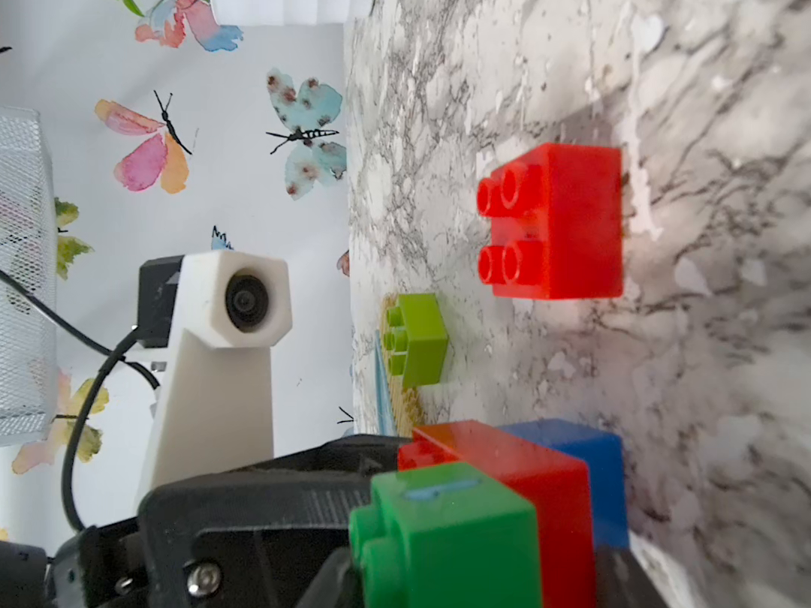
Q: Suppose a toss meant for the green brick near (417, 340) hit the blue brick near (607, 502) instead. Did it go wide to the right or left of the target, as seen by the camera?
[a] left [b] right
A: b
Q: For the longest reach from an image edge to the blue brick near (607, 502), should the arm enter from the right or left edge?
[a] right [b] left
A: b
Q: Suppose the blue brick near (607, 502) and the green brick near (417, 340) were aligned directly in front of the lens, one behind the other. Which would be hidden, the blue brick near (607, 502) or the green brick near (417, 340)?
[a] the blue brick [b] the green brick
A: b
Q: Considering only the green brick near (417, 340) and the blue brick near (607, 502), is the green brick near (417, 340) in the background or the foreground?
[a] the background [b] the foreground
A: a
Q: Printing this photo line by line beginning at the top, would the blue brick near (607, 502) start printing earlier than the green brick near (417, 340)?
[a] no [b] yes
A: a
